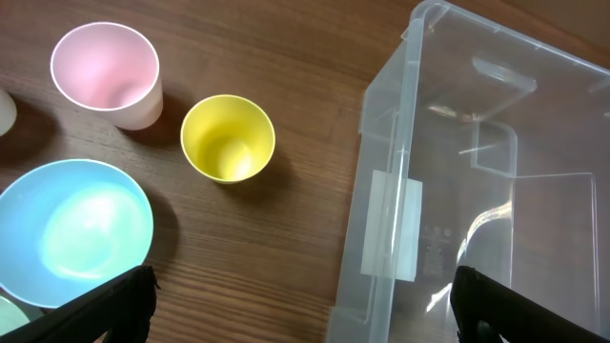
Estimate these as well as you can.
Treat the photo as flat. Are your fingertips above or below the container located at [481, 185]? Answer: Below
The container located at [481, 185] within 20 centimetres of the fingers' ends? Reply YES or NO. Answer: NO
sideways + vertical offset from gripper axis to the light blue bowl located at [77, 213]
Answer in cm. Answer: 21 centimetres to the left / 9 centimetres down
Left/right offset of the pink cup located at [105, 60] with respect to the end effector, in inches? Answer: 7 inches to the left
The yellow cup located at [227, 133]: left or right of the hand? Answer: Left
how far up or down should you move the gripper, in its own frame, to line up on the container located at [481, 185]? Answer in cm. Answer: 13 centimetres down
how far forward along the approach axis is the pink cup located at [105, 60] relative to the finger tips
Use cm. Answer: 23 centimetres
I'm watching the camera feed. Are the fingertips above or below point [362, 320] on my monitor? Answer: Above
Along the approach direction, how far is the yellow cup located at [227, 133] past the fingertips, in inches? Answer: 10 inches
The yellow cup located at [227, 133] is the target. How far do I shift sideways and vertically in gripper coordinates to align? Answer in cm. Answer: 8 centimetres to the left / 4 centimetres down
